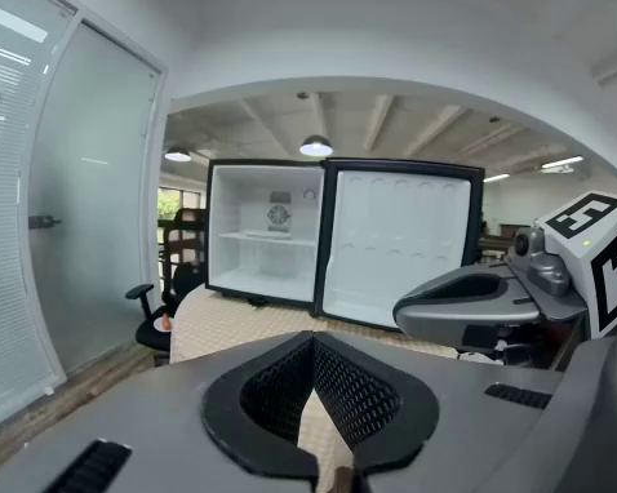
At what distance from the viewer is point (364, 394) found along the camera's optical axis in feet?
0.22

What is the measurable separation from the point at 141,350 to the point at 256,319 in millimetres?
1427

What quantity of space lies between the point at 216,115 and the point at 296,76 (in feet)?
7.53

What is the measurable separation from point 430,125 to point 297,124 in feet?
7.36

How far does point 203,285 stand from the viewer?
77.7 cm

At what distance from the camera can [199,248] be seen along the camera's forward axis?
4.329ft

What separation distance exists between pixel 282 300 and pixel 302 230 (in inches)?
11.91

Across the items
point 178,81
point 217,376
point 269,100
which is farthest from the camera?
point 269,100

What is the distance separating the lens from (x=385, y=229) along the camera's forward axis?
474mm

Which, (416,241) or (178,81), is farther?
(178,81)

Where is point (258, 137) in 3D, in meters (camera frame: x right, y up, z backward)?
(-0.968, 2.118, -3.409)

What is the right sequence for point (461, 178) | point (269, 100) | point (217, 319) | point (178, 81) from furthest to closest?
point (269, 100) > point (178, 81) > point (217, 319) > point (461, 178)

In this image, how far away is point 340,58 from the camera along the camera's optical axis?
108.5 cm

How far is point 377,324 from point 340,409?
44.8cm

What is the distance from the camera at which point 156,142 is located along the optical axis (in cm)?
132.6

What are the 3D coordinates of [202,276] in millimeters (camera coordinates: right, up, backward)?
(-755, -222, -1284)

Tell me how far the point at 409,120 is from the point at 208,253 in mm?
3461

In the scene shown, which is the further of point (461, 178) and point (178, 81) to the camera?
point (178, 81)

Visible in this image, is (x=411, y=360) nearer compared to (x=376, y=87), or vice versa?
(x=411, y=360)

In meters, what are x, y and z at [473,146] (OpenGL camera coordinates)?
(3.180, 1.888, -2.827)

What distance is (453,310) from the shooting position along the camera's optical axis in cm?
11.1

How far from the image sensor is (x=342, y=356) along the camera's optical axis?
0.267 feet

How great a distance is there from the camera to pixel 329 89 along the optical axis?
127.1 cm
